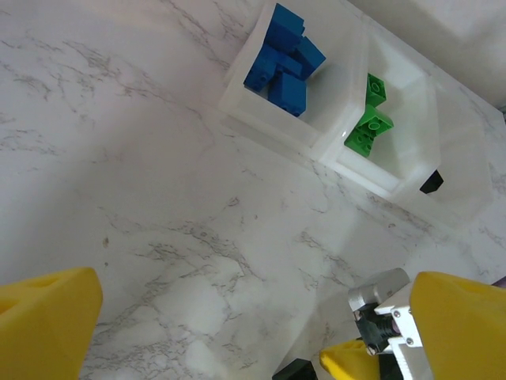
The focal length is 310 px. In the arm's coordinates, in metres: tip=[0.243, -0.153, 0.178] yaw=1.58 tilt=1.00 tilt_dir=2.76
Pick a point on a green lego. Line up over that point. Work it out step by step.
Green lego: at (376, 94)
Going straight down, the gripper lands at: (140, 299)
Offset right in the picture ≈ 0.247 m
Offset up in the picture ≈ 0.253 m
Picture right, in the arm's axes = (cos(yaw), sin(yaw)) = (cos(1.58), sin(1.58)) = (-0.009, 1.000)
Picture up, in the arm's axes = (-sin(yaw), cos(yaw)) = (-1.000, -0.009)
Move = offset right × picture right + offset up × picture up = 0.247 × (-0.009, 1.000) + 0.253 × (-1.000, -0.009) = (-0.255, 0.245) m
New position = tip + move = (0.243, -0.153) + (-0.255, 0.245) = (-0.012, 0.092) m
Distance to move = √((-0.255)² + 0.245²) = 0.354 m
Lined up before moving (within 0.02 m)? 0.354 ≥ 0.02, so no
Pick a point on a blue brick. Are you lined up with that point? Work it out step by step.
Blue brick: at (287, 91)
Going straight down, the gripper lands at: (140, 299)
Offset right in the picture ≈ 0.116 m
Offset up in the picture ≈ 0.213 m
Picture right, in the arm's axes = (cos(yaw), sin(yaw)) = (cos(1.58), sin(1.58)) = (-0.009, 1.000)
Picture up, in the arm's axes = (-sin(yaw), cos(yaw)) = (-1.000, -0.009)
Move = offset right × picture right + offset up × picture up = 0.116 × (-0.009, 1.000) + 0.213 × (-1.000, -0.009) = (-0.214, 0.114) m
New position = tip + move = (0.243, -0.153) + (-0.214, 0.114) = (0.029, -0.039) m
Distance to move = √((-0.214)² + 0.114²) = 0.242 m
Lined up (within 0.02 m)? 0.242 ≥ 0.02, so no
